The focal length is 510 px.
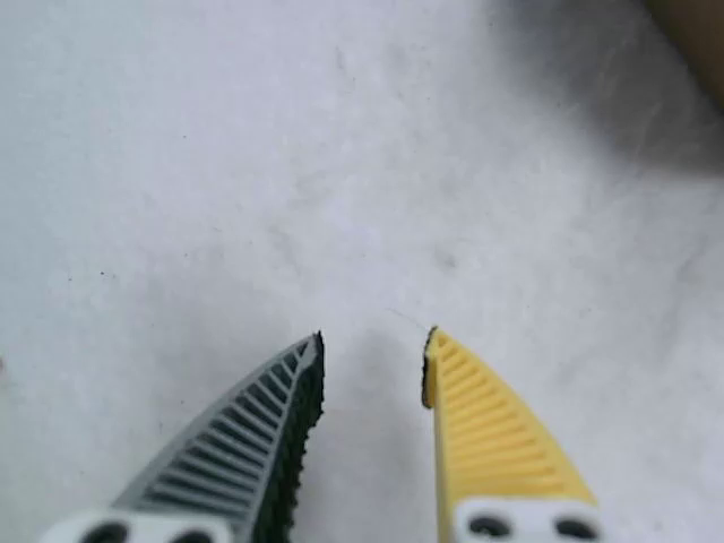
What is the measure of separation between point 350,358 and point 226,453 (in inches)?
4.02

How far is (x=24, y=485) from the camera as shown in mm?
235

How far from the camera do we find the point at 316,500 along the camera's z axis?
0.606ft

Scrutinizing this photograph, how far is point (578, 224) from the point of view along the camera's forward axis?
171mm

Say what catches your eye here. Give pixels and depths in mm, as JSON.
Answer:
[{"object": "box", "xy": [690, 34], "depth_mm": 159}]

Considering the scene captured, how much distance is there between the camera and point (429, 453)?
0.567ft

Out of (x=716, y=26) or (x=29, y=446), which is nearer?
(x=716, y=26)

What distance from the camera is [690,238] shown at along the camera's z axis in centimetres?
15.8

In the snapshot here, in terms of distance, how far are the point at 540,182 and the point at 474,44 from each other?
2.47 inches

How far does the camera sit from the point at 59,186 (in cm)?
26.8

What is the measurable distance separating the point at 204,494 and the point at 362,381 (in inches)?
4.25

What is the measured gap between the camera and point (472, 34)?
0.199 m

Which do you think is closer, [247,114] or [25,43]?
[247,114]

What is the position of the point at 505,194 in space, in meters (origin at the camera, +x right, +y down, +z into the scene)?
(0.050, -0.028, 0.181)

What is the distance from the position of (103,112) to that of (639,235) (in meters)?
0.259

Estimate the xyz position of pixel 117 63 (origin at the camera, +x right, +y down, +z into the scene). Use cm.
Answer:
(-13.3, -11.2, 27.6)

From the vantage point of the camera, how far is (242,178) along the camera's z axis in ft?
0.741
